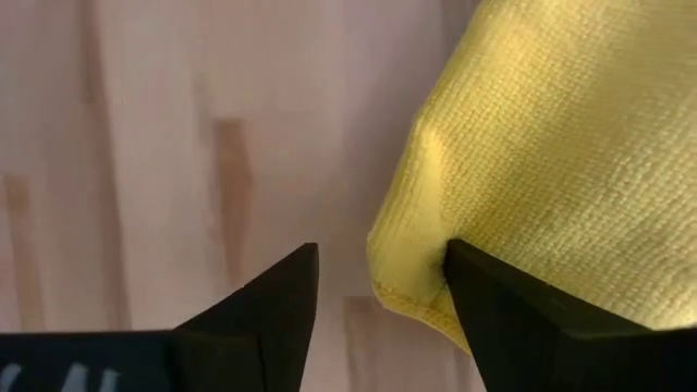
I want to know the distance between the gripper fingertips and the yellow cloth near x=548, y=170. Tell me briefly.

The yellow cloth near x=548, y=170 lies roughly 2.0 inches from the fingertips.

